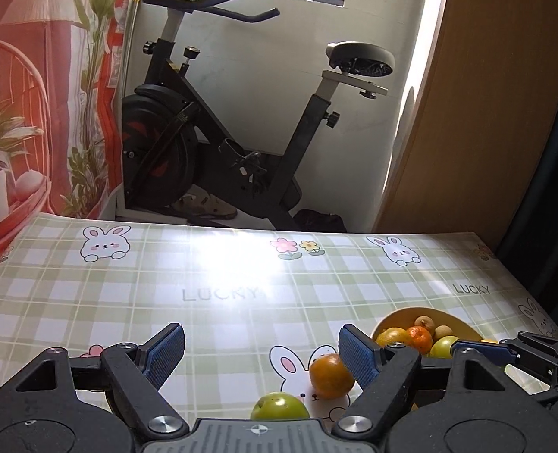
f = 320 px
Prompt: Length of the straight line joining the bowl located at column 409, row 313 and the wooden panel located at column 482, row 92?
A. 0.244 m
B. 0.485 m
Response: B. 0.485 m

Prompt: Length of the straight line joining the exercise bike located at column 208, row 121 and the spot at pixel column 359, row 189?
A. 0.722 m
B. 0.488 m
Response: A. 0.722 m

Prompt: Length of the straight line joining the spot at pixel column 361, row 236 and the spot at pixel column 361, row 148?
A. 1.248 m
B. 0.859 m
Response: B. 0.859 m

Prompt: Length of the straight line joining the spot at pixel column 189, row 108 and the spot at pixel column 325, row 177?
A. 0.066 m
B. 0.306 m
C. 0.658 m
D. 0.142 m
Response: C. 0.658 m

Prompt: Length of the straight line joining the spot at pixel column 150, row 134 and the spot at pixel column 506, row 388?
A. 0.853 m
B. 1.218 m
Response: B. 1.218 m

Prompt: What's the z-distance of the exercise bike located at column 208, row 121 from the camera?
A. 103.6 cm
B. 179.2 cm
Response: A. 103.6 cm

